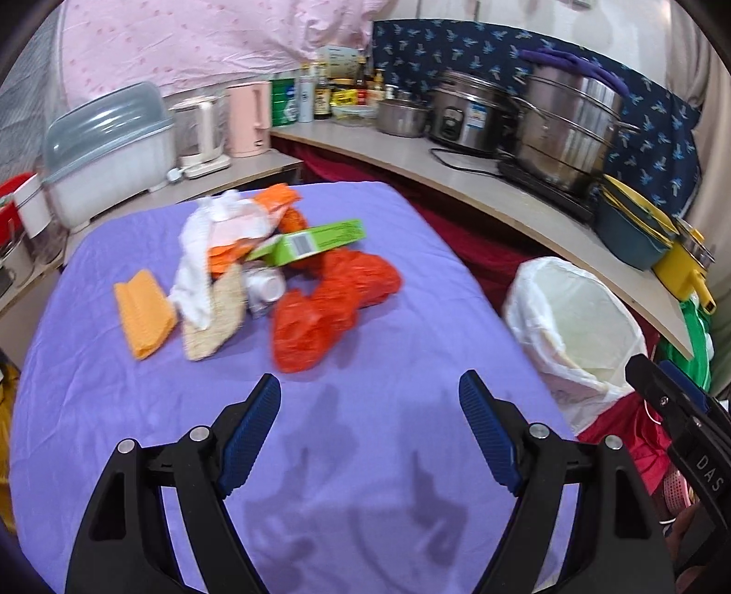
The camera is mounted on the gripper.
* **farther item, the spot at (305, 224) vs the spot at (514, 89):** the spot at (514, 89)
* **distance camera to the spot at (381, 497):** 176 millimeters
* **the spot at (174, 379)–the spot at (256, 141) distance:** 786 millimeters
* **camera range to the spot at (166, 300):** 254 millimeters
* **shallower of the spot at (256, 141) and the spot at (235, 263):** the spot at (235, 263)
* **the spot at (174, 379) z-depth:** 217 millimeters
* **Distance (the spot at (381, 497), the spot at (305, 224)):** 323 millimeters
